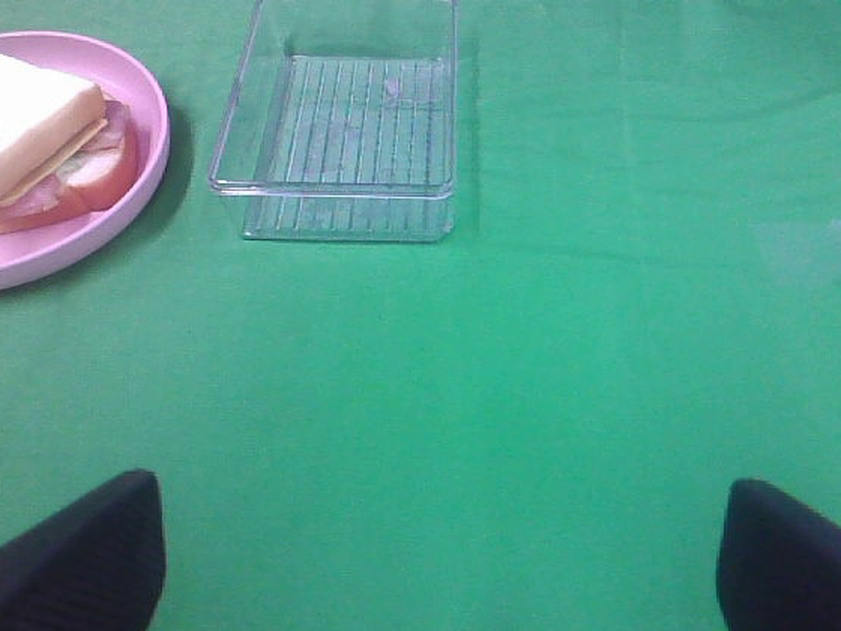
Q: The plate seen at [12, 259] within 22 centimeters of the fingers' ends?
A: No
